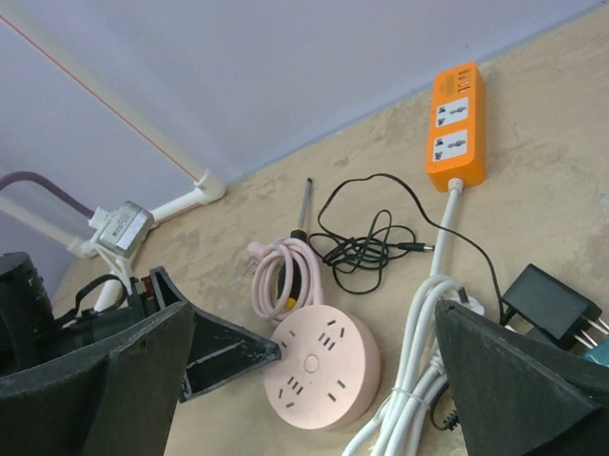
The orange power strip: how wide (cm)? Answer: 5.3cm
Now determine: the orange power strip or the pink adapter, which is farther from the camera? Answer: the orange power strip
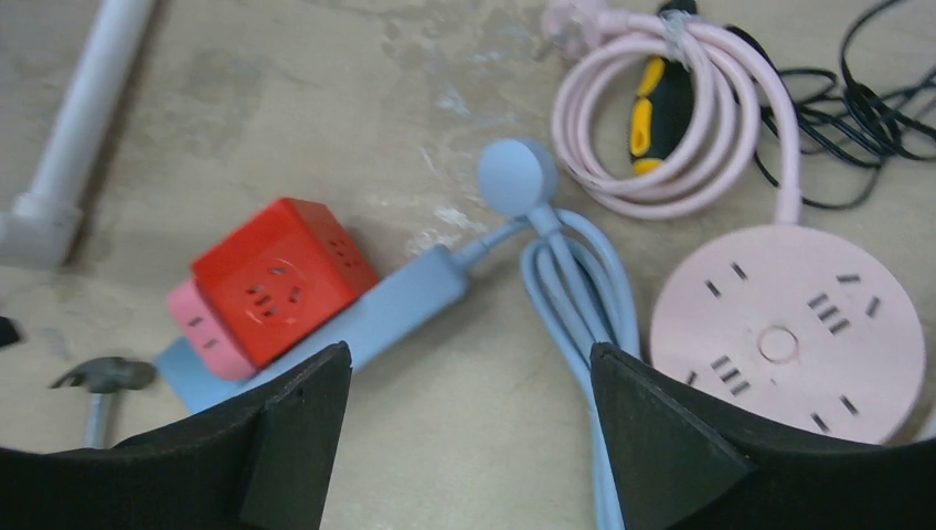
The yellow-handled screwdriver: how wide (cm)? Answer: 2.7cm
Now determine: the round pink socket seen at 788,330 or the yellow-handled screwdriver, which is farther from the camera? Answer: the yellow-handled screwdriver
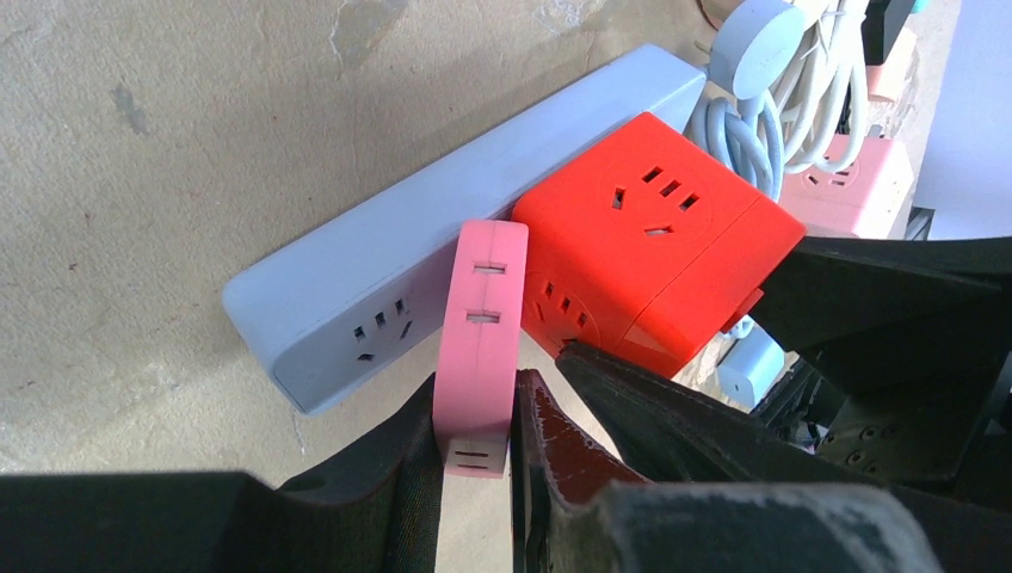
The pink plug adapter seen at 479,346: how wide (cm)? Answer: 1.6cm
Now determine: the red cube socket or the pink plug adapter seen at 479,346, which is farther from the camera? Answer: the red cube socket
